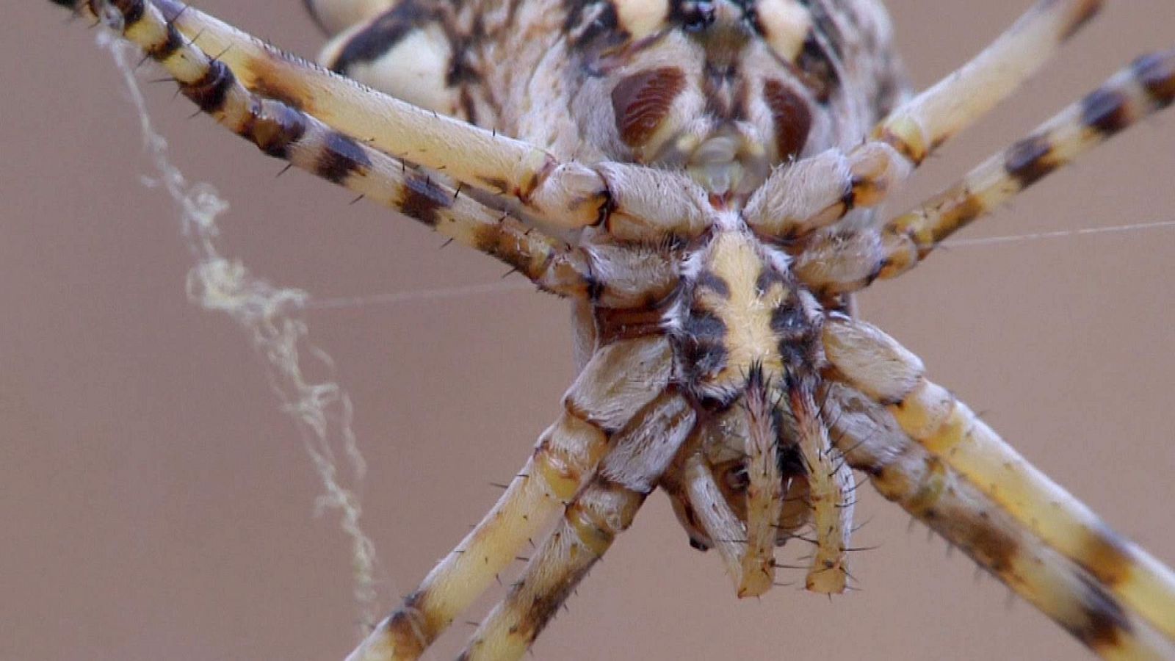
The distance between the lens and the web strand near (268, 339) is 43 millimeters.
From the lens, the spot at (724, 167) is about 31 millimeters away.
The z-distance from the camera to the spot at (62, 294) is 50 millimeters.
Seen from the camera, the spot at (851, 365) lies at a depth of 30 millimeters.
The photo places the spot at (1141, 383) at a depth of 59 millimeters.
